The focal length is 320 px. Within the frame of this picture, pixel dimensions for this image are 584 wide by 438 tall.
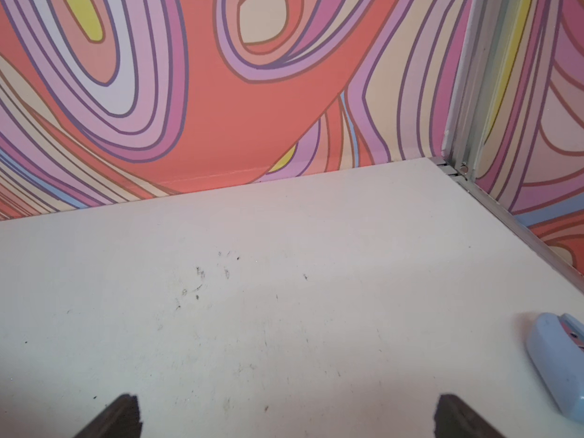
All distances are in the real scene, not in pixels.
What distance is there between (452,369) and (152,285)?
248 millimetres

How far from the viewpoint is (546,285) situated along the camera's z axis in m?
0.254

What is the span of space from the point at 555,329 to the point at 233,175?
37.9 cm

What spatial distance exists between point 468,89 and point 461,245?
225 millimetres

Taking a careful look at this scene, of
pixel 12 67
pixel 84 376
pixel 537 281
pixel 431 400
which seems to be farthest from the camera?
pixel 12 67

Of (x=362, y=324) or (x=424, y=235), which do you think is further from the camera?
(x=424, y=235)

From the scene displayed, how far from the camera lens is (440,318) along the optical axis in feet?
0.770

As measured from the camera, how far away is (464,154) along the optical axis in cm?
44.9

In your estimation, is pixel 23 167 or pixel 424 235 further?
pixel 23 167

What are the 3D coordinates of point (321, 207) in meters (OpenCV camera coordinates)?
(0.034, -0.012, 0.370)

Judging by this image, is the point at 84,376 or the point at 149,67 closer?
the point at 84,376

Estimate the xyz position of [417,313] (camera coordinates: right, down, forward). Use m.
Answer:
(0.096, 0.068, 0.240)

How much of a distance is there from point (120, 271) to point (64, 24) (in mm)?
267

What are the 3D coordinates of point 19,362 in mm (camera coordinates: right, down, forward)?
(-203, 100, 227)

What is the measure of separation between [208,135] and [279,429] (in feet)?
1.134

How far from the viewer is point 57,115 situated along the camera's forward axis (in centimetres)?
39.5

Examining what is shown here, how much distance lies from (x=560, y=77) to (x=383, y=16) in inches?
7.54

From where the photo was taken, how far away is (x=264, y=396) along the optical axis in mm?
195

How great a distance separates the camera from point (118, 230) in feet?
1.186

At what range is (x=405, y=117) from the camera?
0.445 m

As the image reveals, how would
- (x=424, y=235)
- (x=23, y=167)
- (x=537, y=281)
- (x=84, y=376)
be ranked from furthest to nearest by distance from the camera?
(x=23, y=167) → (x=424, y=235) → (x=537, y=281) → (x=84, y=376)

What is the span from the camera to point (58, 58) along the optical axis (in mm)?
367

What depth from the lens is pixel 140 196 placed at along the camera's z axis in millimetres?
453
